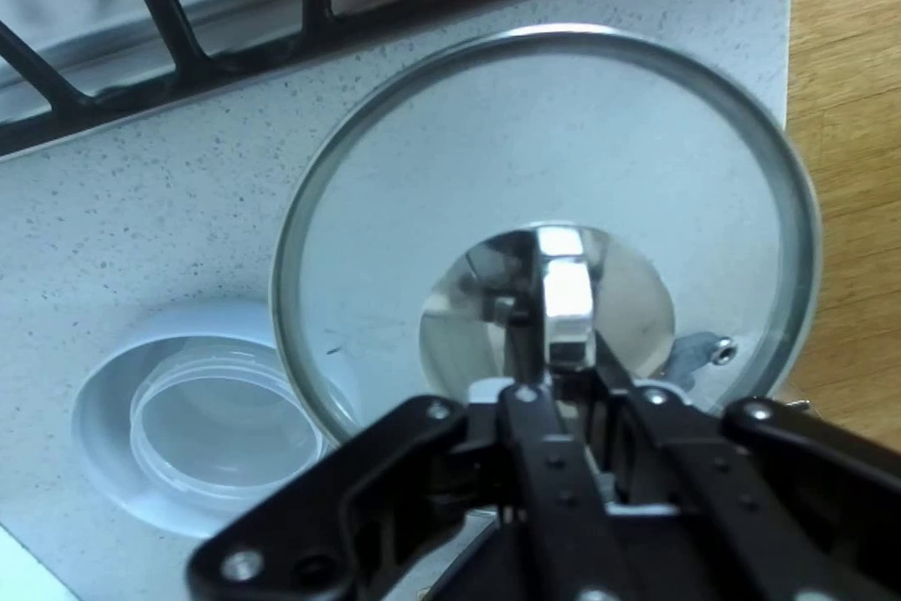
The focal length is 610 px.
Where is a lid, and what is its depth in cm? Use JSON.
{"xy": [562, 124], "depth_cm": 18.6}
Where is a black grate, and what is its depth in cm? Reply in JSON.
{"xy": [331, 32], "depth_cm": 28.3}
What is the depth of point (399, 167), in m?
0.189
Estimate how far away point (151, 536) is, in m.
0.518
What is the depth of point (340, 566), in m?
0.085
